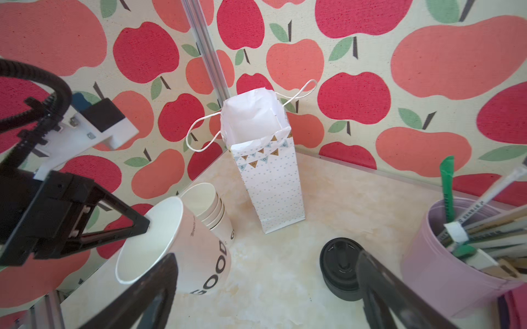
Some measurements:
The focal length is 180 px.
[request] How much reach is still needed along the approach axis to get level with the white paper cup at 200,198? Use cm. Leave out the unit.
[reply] 27.1
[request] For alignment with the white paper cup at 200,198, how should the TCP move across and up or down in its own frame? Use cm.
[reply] 14.7 left / 17.0 down
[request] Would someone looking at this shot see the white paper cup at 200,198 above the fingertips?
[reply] yes
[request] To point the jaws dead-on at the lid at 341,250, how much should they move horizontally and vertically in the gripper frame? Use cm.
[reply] 14.6 right / 21.8 down
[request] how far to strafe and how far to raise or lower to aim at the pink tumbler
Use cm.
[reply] 27.3 right / 18.4 down
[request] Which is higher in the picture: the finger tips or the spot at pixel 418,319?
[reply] the finger tips
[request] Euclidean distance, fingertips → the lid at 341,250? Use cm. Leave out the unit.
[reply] 32.0
